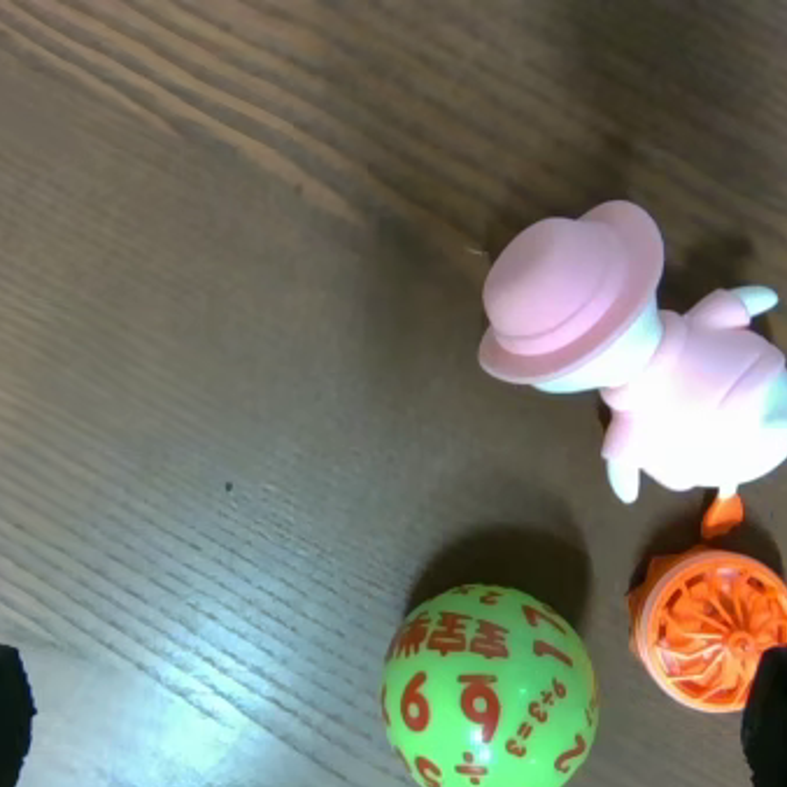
* **axial distance tip to the pink toy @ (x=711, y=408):** 13 centimetres
* **the pink toy side-to-side offset relative to the gripper:** 10 centimetres to the right
